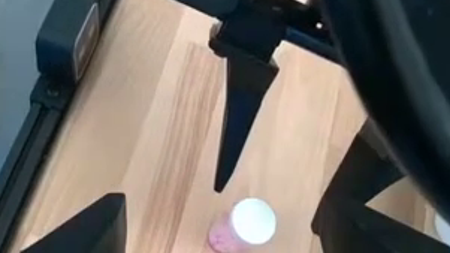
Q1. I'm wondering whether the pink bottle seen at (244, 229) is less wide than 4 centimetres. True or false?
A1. True

